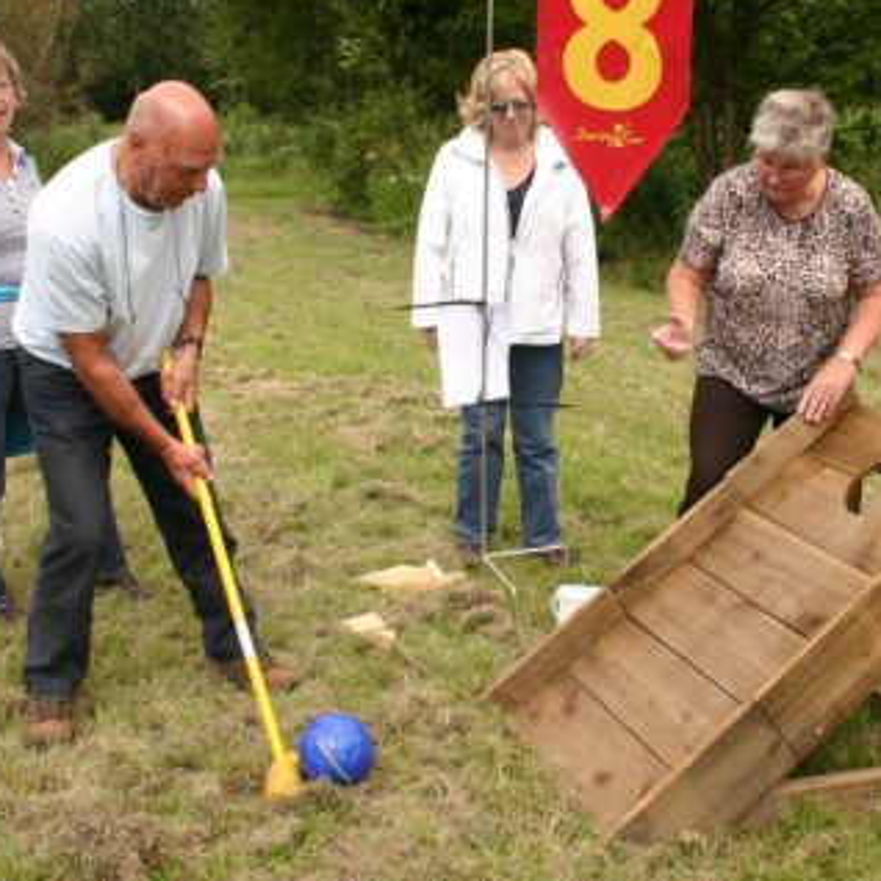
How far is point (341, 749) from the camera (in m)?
3.234
